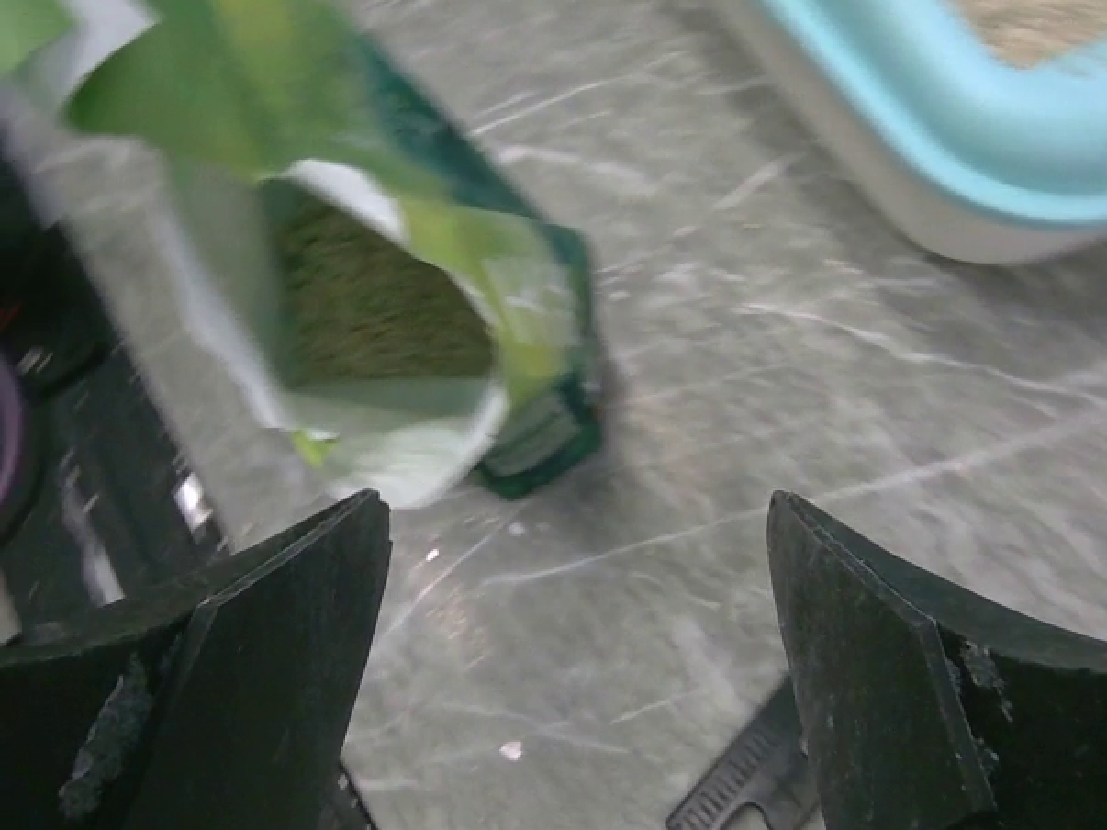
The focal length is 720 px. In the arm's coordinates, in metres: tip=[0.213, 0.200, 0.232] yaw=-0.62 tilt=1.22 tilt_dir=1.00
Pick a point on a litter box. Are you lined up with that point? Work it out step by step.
Litter box: at (1001, 164)
Spot straight below the gripper: (651, 610)
Offset right in the picture ~ 0.155 m
Offset up in the picture ~ 0.170 m
Picture right, in the arm's axes = (cos(yaw), sin(yaw)) = (cos(-0.62), sin(-0.62)) = (0.814, -0.581)
Picture up, in the arm's axes = (-sin(yaw), cos(yaw)) = (0.581, 0.814)
Move = offset right * picture right + offset up * picture up = 0.155 * (0.814, -0.581) + 0.170 * (0.581, 0.814) = (0.225, 0.048) m
Goal = tip + move = (0.213, 0.200) + (0.225, 0.048) = (0.438, 0.248) m
Distance to move = sqrt(0.225**2 + 0.048**2) = 0.230 m
Lined up (within 0.02 m)? 0.230 >= 0.02, so no
